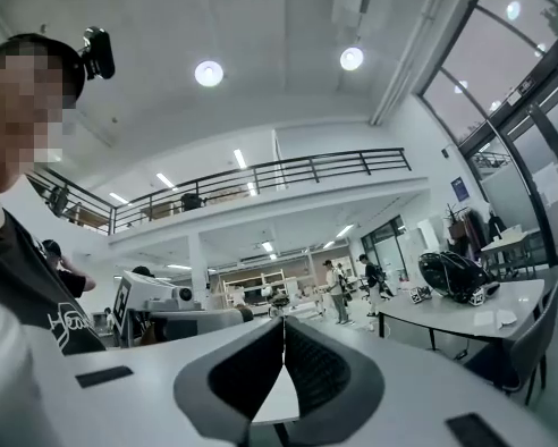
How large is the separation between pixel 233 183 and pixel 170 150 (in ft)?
6.606

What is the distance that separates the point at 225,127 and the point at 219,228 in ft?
8.541

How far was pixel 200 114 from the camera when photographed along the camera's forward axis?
3.824 meters

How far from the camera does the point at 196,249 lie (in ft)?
9.988

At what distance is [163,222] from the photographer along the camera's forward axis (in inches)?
123.81

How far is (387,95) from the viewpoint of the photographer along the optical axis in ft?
10.696

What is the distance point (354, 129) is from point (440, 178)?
2.515m

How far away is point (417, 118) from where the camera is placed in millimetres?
3090

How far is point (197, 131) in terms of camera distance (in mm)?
3890

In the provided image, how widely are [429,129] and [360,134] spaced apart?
174.3 cm

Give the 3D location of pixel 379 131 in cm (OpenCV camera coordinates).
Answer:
(281.1, -267.2, 417.2)

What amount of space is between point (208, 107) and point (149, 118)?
1.573 m

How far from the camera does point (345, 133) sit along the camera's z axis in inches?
163.07

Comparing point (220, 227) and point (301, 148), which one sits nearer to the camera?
point (220, 227)

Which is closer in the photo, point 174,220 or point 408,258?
point 174,220

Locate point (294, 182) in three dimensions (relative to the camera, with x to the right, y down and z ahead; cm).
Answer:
(31.8, -87.4, 357.3)

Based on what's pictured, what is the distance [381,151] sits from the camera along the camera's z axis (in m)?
3.830

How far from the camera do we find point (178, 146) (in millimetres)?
3898

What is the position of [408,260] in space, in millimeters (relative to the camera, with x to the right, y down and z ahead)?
(3474, 946, 3852)

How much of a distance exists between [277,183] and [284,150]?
1.008 m

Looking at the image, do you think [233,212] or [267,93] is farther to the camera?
[267,93]
